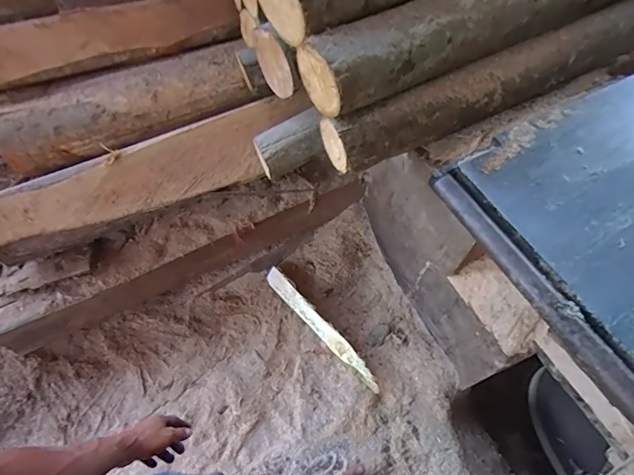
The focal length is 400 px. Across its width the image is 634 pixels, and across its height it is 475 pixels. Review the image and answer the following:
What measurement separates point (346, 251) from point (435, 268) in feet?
1.30

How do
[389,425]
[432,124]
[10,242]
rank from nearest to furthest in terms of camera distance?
1. [432,124]
2. [10,242]
3. [389,425]

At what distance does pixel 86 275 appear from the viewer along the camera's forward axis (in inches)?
46.96

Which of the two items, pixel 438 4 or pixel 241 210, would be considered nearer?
pixel 438 4

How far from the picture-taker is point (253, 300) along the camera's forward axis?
58.77 inches

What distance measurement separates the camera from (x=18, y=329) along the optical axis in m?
1.13

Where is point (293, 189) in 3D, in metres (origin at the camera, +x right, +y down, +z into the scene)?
(-0.078, -0.154, 1.294)

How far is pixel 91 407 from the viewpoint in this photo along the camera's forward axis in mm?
1314

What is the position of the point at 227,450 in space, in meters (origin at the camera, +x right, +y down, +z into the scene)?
(-0.286, 0.670, 1.272)

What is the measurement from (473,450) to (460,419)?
0.37 metres

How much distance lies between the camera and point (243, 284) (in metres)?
1.49

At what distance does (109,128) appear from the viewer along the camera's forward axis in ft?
3.60

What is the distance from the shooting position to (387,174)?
1.24 m

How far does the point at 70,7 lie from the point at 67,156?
399mm

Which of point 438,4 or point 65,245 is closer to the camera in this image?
point 438,4

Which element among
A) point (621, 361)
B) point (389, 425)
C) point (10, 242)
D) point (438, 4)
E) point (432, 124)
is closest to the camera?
point (621, 361)

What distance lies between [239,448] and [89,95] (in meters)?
1.15

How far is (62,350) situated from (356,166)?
3.778ft

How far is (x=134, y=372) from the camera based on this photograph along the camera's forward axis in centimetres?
136.4

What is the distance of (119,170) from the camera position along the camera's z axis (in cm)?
107.0

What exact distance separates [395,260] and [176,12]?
3.346 feet

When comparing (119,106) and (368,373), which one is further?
(368,373)

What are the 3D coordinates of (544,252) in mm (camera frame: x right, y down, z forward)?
(415, 28, 772)
